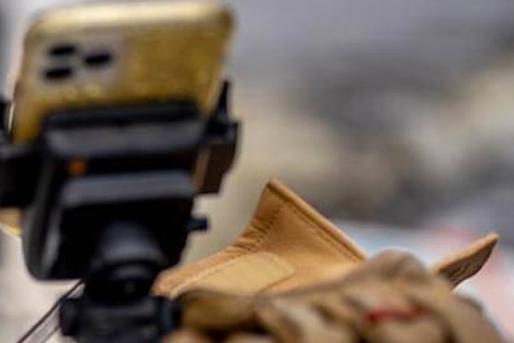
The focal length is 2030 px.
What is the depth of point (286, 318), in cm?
73.4
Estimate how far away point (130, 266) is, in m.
0.78
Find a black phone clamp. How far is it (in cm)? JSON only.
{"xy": [111, 213], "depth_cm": 78.1}
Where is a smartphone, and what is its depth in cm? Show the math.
Position in the image: (121, 57)
Opposite edges: (15, 80), (229, 34)
Size in pixels = √((229 − 15)² + (80 − 34)²) = 219 px
True size ≈ 8.1 cm
Distance from the camera = focal length × true size / size in pixels = 2030 × 8.1 / 219 = 75.1 cm
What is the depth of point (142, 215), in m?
0.78
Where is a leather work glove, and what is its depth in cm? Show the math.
Position in the image: (295, 254)
Opposite edges: (159, 276), (496, 241)
Size in pixels = √((496 − 159)² + (276 − 241)²) = 339 px
True size ≈ 14.6 cm
Distance from the camera = focal length × true size / size in pixels = 2030 × 14.6 / 339 = 87.4 cm
